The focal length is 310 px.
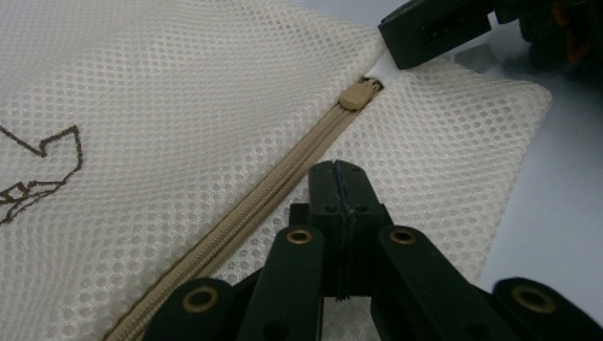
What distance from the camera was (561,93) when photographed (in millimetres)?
141

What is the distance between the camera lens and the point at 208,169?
0.370 ft

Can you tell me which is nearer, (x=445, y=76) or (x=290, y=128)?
(x=290, y=128)

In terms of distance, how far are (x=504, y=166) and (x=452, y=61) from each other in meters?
0.064

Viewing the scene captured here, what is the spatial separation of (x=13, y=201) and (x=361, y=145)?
0.125m

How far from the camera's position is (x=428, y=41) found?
0.132 m

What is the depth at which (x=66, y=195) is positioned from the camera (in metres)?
0.111

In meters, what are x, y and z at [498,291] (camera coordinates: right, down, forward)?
(0.037, 0.023, 0.057)

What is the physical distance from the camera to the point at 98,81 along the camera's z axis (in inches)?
5.53

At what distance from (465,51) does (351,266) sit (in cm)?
13.7

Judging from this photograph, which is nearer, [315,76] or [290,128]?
[290,128]

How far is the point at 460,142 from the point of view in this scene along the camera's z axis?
11.3 centimetres

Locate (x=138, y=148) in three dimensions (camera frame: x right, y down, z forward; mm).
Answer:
(-66, -9, 123)

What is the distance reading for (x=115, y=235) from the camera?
0.322 feet

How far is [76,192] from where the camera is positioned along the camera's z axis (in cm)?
11.2

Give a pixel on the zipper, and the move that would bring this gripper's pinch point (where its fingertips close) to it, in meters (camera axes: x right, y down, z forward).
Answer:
(285, 185), offset (-0.015, -0.003, -0.012)

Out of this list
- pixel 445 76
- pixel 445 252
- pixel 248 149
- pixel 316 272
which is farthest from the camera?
pixel 445 76

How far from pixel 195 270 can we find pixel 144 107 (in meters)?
0.085
